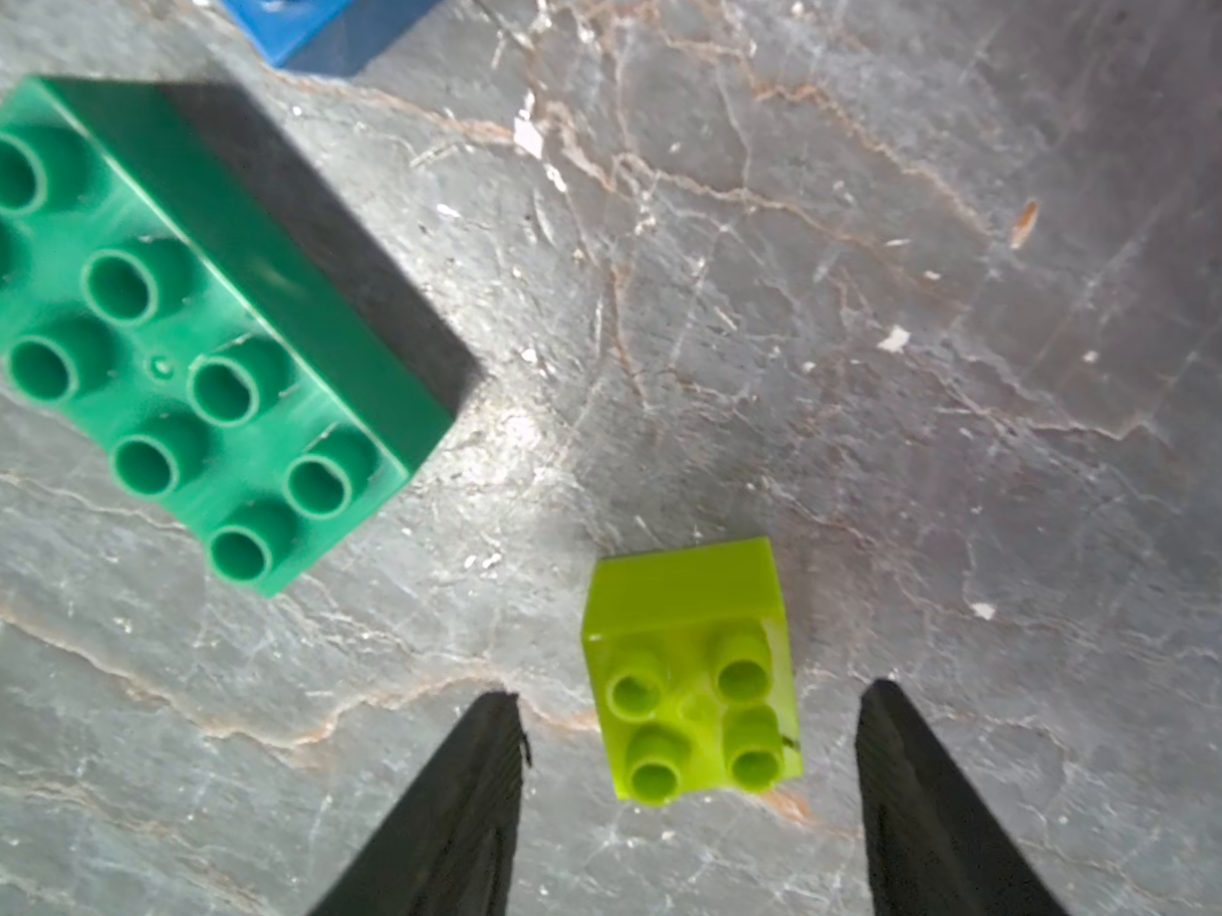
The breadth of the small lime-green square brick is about 3.0 cm.
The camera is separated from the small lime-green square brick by 10.0 cm.
